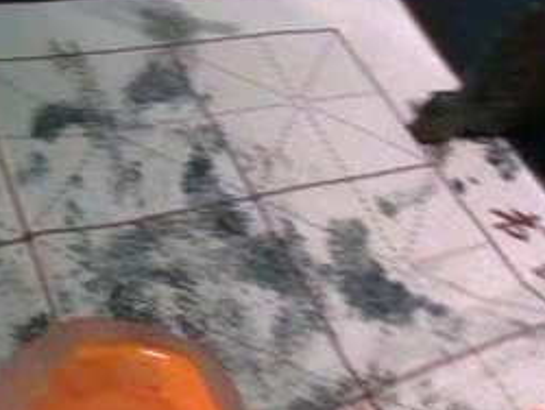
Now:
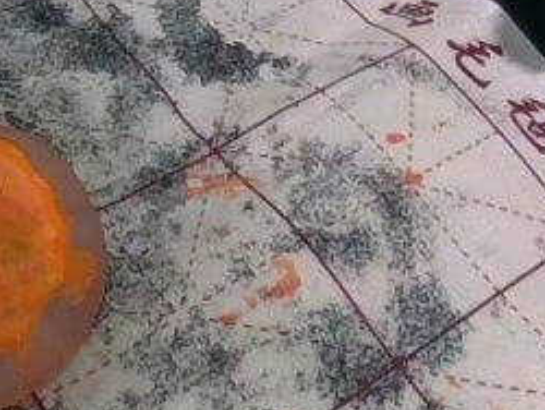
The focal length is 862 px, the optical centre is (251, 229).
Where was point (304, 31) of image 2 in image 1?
[461, 281]
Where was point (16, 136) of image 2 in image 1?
[190, 349]
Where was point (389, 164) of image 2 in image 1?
out of view
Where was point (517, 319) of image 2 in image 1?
out of view
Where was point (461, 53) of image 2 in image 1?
out of view
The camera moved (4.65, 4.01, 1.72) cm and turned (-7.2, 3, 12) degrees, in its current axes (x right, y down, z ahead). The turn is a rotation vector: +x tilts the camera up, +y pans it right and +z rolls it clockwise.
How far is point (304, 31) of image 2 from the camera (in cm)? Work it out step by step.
Match in image 1: (461, 281)
Lens distortion: small
With the camera's turn undone = (461, 281) rotated by (7.2, -3, -12) degrees = (410, 134)
Disparity in x = 410 − 304 = 106 px
Pixels from centre = 410 − 251 = 159 px
Depth = (focal length × move right − pixels from centre × move ahead) ÷ disparity = (862 × 4.65 − 159 × 1.72) ÷ 106 = (4008.3 − 273.48) ÷ 106 = 3734.82 ÷ 106 = 35.2 cm
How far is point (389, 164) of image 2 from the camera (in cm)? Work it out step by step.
Match in image 1: out of view, so can't triangulate
Depth ≈ 30.8 cm
